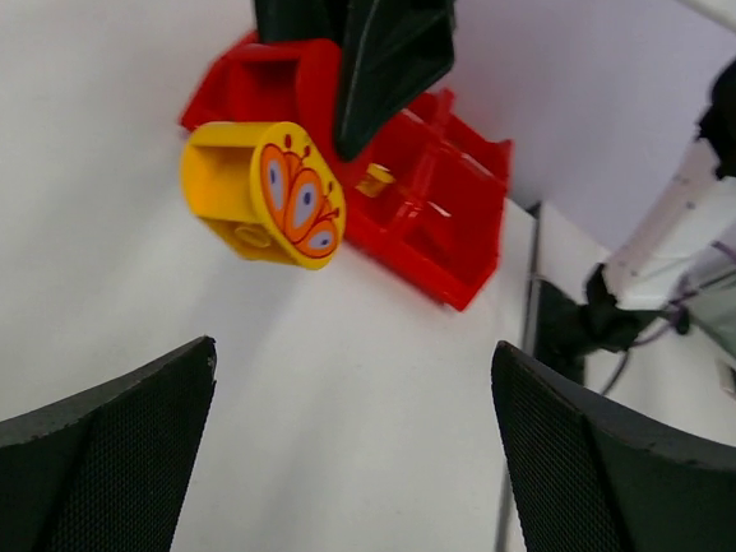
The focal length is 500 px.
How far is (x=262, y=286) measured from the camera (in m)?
0.47

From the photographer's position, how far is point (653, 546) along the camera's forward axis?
6.3 centimetres

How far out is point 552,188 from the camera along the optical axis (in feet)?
2.72

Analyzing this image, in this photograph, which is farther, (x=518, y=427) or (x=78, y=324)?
(x=78, y=324)

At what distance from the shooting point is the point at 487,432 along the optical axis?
0.53 metres

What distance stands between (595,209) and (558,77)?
24.0cm

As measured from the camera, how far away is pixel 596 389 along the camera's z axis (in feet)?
2.24

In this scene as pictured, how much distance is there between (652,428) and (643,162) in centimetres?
79.8

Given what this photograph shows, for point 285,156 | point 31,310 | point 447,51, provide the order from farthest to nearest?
point 31,310, point 447,51, point 285,156

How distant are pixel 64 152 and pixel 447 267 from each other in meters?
0.42

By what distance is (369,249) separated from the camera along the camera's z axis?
54.5 centimetres

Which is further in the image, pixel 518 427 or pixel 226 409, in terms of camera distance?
pixel 226 409

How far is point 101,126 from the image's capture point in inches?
18.51

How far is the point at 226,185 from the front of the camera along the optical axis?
0.16 metres

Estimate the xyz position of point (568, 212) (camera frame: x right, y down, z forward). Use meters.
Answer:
(0.343, -0.109, 0.854)

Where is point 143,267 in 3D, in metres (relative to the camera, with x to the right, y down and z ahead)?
(-0.189, -0.007, 0.421)

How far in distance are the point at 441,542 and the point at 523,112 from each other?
1.992 feet

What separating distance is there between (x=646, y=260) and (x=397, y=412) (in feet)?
0.94

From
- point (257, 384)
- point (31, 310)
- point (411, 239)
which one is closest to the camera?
point (31, 310)

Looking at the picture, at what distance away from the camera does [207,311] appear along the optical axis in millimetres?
432

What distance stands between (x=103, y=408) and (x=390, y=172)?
597 millimetres

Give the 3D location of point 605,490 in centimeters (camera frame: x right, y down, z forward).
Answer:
(3.7, 3.3, 7.6)

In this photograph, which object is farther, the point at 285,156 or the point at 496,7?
the point at 496,7
